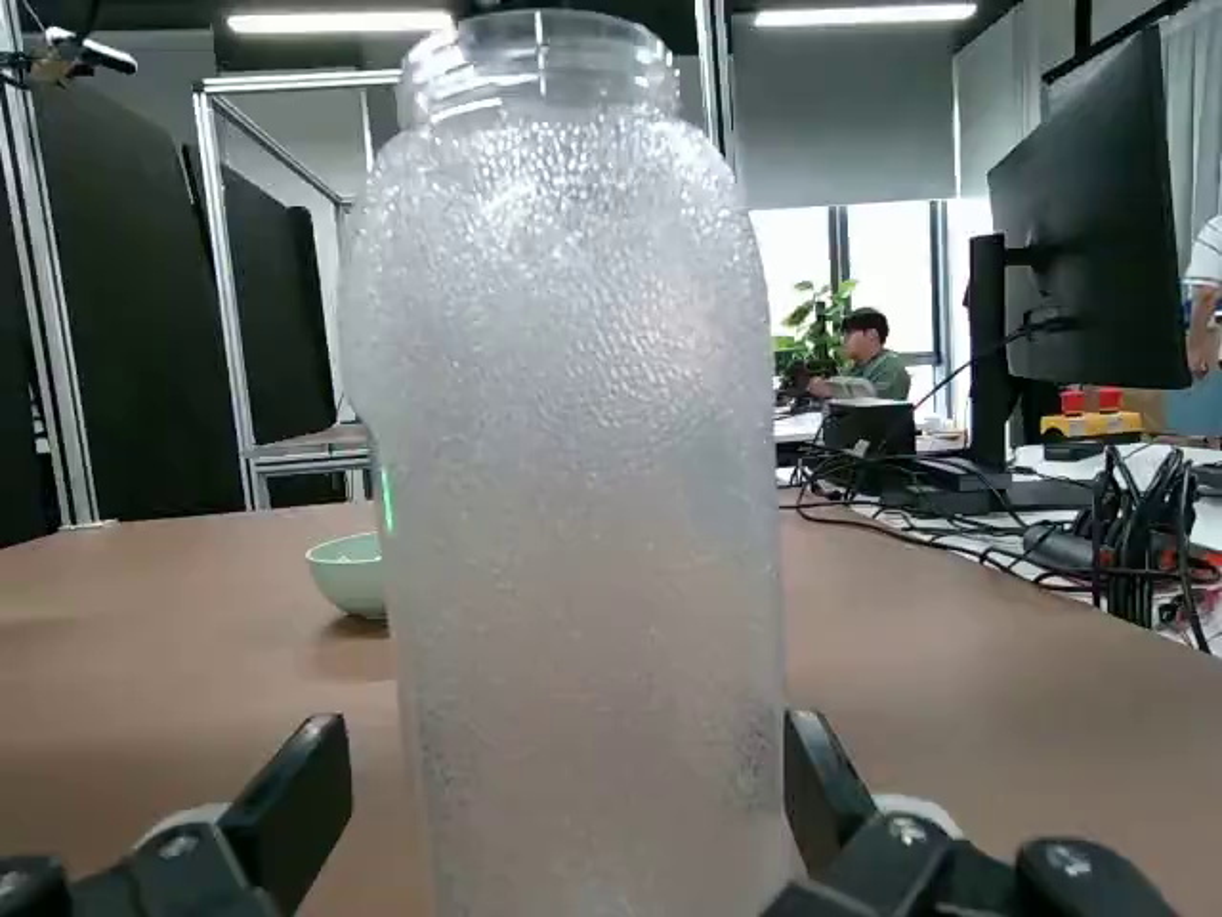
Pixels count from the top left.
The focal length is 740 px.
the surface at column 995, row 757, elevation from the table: 0.0 cm
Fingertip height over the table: 10.8 cm
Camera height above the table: 17.7 cm
